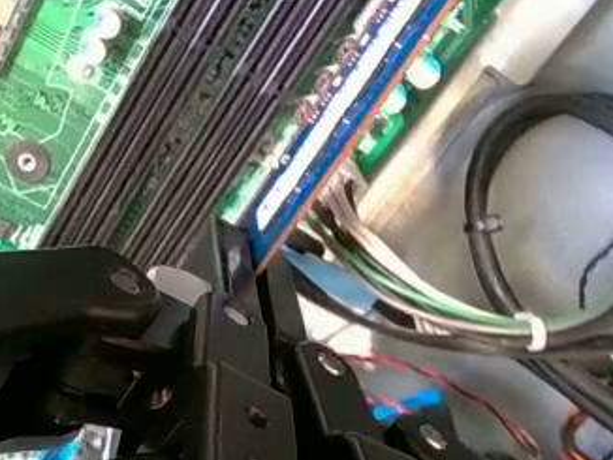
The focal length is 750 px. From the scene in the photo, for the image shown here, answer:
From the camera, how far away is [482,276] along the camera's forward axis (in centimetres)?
21.1

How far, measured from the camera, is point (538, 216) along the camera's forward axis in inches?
8.99

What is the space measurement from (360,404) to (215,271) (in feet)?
0.124

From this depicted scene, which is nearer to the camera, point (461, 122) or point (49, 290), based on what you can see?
point (49, 290)

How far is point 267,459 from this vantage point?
8.3 cm

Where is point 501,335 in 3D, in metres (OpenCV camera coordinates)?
(0.042, 0.023, 0.167)

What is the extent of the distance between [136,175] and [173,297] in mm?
78

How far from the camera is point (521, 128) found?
0.707 feet

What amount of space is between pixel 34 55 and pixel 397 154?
101 millimetres

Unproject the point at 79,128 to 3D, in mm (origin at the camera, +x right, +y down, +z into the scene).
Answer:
(-59, -27, 191)

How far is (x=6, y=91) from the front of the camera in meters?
0.184

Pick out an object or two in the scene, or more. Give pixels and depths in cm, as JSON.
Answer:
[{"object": "ram", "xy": [369, 77], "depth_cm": 14.1}]

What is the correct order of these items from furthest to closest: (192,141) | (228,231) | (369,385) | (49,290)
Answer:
(369,385)
(192,141)
(228,231)
(49,290)

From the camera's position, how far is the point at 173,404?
0.339ft

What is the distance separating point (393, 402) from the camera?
0.768ft

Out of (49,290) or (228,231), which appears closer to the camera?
(49,290)

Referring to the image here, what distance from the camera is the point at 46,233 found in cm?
19.8

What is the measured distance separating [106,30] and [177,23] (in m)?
0.017
